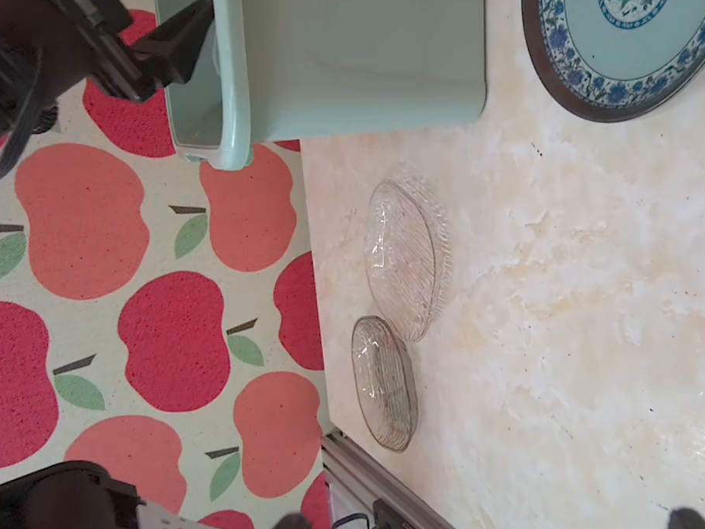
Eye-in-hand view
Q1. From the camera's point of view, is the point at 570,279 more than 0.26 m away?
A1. yes

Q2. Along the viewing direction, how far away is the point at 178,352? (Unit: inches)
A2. 32.9 in

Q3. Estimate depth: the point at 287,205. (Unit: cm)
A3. 88.5 cm

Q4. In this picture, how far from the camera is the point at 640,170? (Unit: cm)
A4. 26.9 cm

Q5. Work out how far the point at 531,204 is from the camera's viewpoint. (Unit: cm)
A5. 36.0 cm

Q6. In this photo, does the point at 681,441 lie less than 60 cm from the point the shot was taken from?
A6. yes

